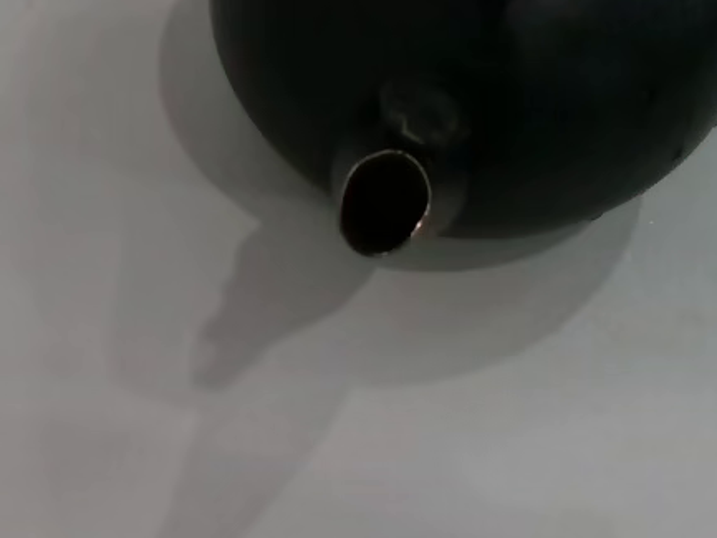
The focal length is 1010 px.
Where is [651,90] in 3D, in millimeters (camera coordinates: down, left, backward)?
(-37, -60, -212)

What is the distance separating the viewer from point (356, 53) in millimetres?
204

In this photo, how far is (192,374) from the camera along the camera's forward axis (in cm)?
24.4

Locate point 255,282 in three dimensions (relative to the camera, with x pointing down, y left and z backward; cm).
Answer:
(0.3, 2.6, -25.9)

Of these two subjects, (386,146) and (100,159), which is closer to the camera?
(386,146)

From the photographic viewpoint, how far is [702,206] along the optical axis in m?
0.28

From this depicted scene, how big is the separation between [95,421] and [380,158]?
0.10m

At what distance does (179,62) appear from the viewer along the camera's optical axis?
29.5 cm

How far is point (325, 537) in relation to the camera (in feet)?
0.75

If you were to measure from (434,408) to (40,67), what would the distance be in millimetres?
151

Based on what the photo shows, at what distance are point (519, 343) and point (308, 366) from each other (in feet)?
0.17

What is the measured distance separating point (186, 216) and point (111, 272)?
1.00 inches

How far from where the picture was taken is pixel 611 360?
0.839ft

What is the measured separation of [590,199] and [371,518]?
0.09m

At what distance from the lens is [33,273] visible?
255 mm

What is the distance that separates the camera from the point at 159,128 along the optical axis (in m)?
0.28

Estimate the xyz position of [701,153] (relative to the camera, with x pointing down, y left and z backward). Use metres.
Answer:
(-0.033, -0.096, -0.291)

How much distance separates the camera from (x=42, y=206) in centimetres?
26.5

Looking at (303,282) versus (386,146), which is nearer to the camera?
(386,146)

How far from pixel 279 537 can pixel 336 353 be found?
0.05 metres

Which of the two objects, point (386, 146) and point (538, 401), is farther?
point (538, 401)
